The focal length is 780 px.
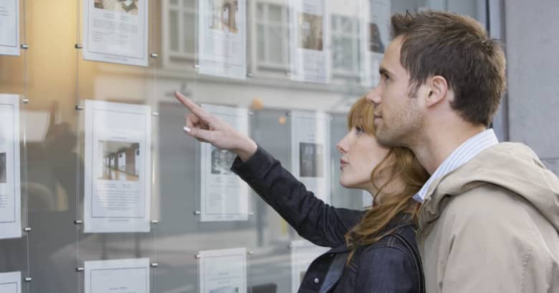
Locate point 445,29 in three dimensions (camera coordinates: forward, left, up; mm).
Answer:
(2377, -504, 354)

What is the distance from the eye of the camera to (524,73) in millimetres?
4797

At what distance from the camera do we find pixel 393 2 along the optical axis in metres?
4.58

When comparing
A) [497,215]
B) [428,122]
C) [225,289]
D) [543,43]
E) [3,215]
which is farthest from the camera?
[543,43]

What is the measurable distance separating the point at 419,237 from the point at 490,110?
469 millimetres

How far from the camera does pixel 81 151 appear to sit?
3240mm

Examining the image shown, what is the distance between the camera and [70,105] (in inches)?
127

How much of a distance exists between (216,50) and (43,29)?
871 millimetres

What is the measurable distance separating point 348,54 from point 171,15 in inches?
46.8

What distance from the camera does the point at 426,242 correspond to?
2.14m

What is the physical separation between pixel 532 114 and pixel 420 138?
2.69m

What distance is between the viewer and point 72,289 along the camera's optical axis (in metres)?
3.19

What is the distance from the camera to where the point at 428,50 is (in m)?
2.35

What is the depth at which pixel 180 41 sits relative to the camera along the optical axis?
3617 mm

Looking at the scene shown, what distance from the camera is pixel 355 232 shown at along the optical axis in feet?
8.16

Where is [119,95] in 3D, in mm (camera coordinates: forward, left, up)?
(3379, 691, 221)

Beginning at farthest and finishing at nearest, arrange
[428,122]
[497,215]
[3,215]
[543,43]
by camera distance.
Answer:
[543,43], [3,215], [428,122], [497,215]

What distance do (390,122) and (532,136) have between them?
2.67 metres

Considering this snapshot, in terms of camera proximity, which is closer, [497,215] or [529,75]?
[497,215]

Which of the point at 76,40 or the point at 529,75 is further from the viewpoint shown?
the point at 529,75

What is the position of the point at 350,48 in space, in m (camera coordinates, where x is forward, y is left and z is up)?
(4.39, -0.40, 0.55)

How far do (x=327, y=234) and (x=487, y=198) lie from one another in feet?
4.17

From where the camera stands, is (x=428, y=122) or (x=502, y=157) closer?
(x=502, y=157)
